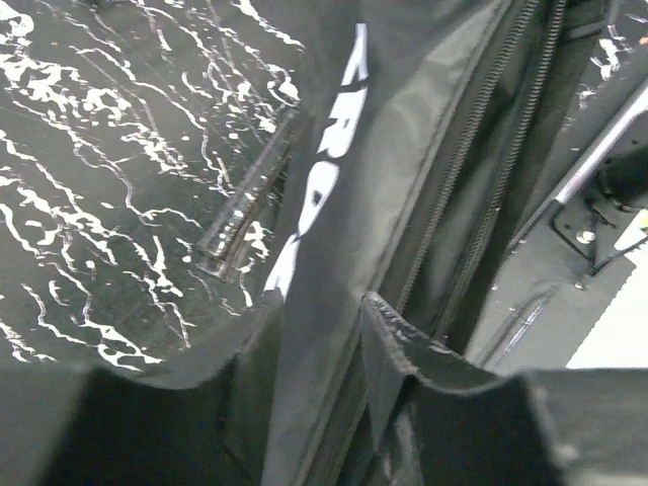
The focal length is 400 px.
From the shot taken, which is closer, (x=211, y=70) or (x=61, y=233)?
(x=61, y=233)

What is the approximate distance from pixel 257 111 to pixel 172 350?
25.7cm

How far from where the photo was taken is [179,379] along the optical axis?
0.214ft

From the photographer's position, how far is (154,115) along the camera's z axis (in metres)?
0.41

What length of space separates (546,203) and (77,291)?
1.641 ft

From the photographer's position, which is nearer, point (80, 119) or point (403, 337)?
point (403, 337)

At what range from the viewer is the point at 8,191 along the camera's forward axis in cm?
37.8

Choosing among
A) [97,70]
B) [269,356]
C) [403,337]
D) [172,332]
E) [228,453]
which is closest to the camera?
[228,453]

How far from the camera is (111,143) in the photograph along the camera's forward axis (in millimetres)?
397

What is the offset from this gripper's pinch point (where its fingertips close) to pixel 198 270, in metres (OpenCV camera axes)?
(-0.122, 0.004, 0.236)

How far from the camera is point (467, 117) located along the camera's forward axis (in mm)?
152

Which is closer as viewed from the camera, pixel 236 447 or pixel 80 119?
pixel 236 447

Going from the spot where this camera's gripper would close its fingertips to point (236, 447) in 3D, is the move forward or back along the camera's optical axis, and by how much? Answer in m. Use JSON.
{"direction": "back", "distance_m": 0.071}

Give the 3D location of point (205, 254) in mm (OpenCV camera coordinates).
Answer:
(-118, 8, 387)

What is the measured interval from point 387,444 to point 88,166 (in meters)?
0.41

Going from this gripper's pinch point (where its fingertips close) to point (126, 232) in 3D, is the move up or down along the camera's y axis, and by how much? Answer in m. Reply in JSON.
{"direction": "up", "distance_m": 0.033}

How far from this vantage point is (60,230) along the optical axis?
37.8cm

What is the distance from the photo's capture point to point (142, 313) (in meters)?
0.37

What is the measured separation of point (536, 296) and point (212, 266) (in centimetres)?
33.9

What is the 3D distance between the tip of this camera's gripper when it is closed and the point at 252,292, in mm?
250

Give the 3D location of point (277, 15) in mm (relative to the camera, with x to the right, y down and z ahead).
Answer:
(-54, -260, 441)

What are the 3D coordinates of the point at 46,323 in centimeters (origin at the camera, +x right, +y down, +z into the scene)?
(-25.9, 7.1, 36.3)

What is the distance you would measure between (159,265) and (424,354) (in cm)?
34.9

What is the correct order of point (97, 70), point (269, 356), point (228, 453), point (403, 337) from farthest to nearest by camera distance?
point (97, 70)
point (269, 356)
point (403, 337)
point (228, 453)

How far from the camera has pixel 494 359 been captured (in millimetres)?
403

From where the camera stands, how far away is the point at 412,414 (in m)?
0.06

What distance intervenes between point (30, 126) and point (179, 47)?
17.0cm
